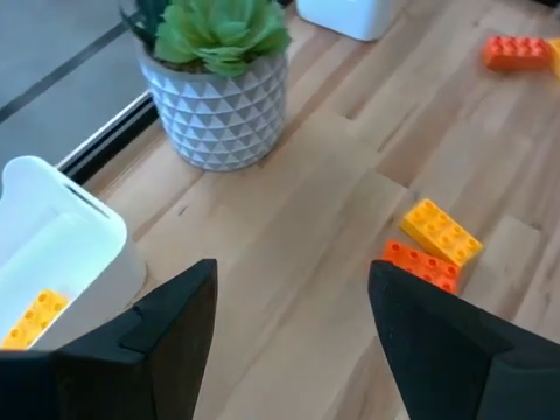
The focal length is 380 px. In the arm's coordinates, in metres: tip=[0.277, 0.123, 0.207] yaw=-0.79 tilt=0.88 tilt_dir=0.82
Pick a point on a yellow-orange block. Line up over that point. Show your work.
Yellow-orange block: at (35, 317)
Where the gripper would land: (291, 378)
Gap right in the image ≈ -0.205 m
Gap up in the image ≈ 0.041 m
Image right, in the arm's axes = (cos(yaw), sin(yaw)) = (cos(-0.79), sin(-0.79)) = (0.704, -0.710)
Image up, in the arm's axes = (-sin(yaw), cos(yaw)) = (0.710, 0.704)
Move = gap right × image right + gap up × image up = -0.205 × (0.704, -0.710) + 0.041 × (0.710, 0.704) = (-0.115, 0.174) m
New position = tip + move = (0.277, 0.123) + (-0.115, 0.174) = (0.162, 0.297) m
Length of the move = √((-0.115)² + 0.174²) = 0.209 m
Lined up to begin with (within 0.02 m)? 0.209 ≥ 0.02, so no
